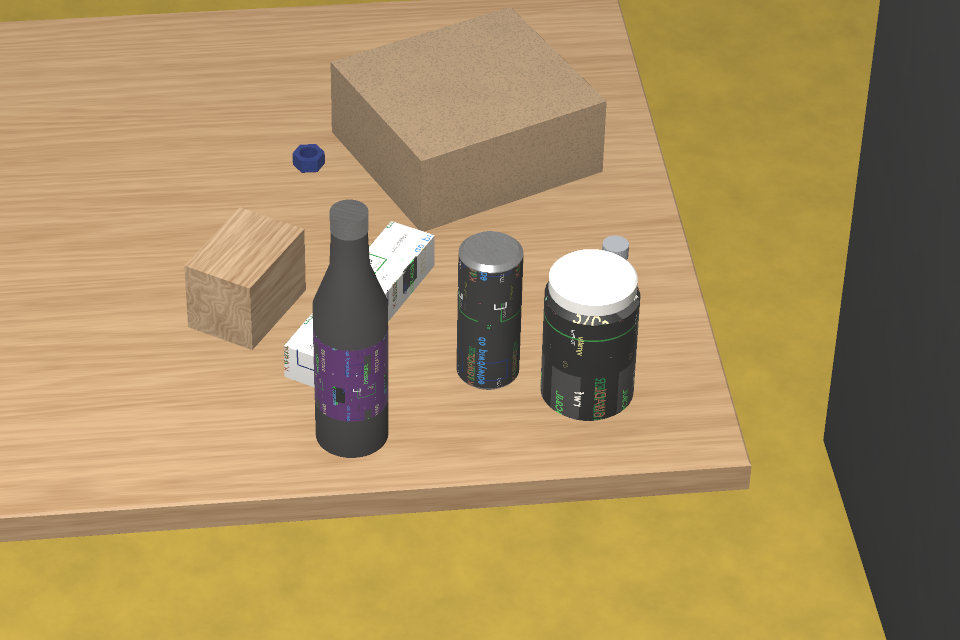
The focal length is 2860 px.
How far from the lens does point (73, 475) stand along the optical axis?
2307mm

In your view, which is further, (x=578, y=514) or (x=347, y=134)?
(x=578, y=514)

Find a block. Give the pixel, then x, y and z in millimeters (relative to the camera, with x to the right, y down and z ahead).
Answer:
[245,278], at (-197, -35, 2397)

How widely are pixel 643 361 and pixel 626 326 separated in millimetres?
124

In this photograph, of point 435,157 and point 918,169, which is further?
point 918,169

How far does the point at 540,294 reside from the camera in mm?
2495

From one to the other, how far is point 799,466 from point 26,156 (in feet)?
3.505

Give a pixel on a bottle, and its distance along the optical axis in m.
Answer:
[350, 342], 2.250 m

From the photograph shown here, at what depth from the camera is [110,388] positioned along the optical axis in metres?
2.389

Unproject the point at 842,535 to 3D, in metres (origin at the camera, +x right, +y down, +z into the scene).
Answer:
(0.406, 0.241, 3.199)

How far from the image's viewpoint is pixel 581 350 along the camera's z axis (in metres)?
2.313

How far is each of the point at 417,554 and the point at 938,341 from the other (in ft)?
2.237

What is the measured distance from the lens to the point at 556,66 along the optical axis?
2620mm

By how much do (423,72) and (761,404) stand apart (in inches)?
35.79

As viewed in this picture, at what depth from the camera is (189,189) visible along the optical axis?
8.533 feet

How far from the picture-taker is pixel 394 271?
96.78 inches

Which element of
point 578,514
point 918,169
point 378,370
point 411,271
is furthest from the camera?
point 578,514

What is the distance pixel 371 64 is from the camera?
2617 millimetres

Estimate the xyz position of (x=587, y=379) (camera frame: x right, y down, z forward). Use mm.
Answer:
(88, 49, 2332)
